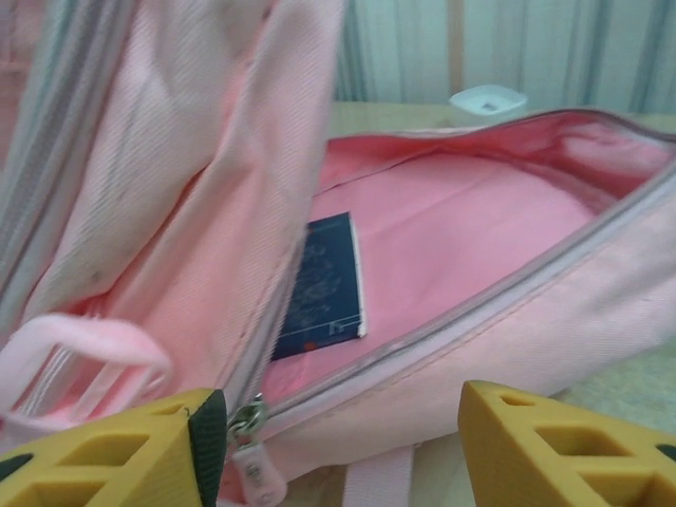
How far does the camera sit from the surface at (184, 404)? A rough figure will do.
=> Approximately 3 inches
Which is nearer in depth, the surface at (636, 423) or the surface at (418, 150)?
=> The surface at (636, 423)
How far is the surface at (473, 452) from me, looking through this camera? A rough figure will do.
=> Approximately 3 inches
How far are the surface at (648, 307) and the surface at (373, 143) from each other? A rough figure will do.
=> Approximately 11 inches
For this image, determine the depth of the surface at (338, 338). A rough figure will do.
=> Approximately 9 inches
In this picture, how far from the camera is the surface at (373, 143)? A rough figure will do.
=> Approximately 16 inches
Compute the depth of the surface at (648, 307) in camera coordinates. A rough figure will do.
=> Approximately 7 inches
